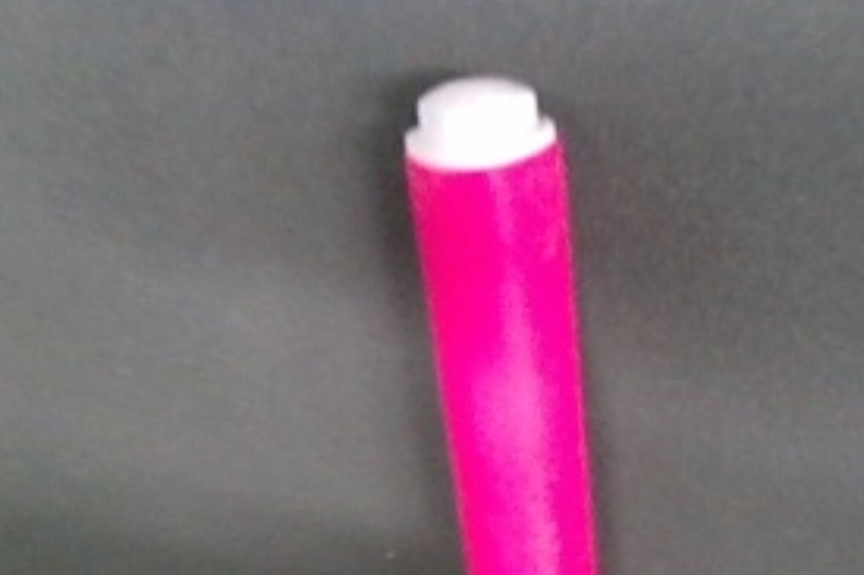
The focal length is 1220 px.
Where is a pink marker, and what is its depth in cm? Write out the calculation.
Position in the image: (523, 523)
Endpoints: (461, 555), (596, 540)
Apparent span = sqrt((596 - 461)^2 + (555 - 540)^2) = 136 px
Real span: about 1.7 cm
Depth = focal length * real span / apparent span = 1220 * 1.7 / 136 = 15.2 cm
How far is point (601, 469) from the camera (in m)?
0.152
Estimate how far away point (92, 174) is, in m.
0.134
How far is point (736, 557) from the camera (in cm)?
15.8
